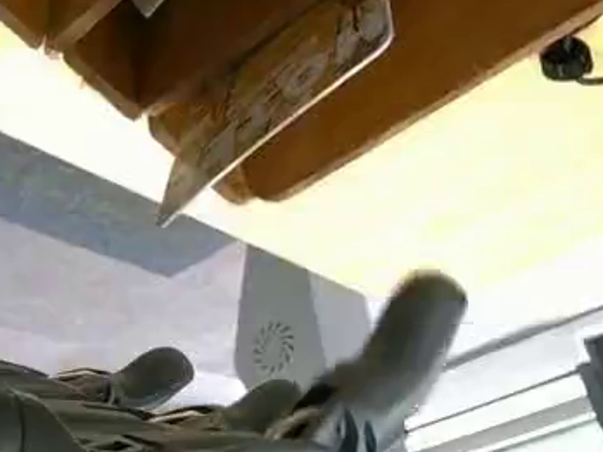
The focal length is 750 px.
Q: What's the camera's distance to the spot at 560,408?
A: about 126.0 in
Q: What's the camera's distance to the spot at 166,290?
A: about 86.6 in
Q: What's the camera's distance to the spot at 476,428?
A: about 132.3 in
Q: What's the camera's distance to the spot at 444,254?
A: about 22.0 in
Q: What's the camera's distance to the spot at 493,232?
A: about 21.3 in
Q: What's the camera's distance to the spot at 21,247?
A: about 72.8 in
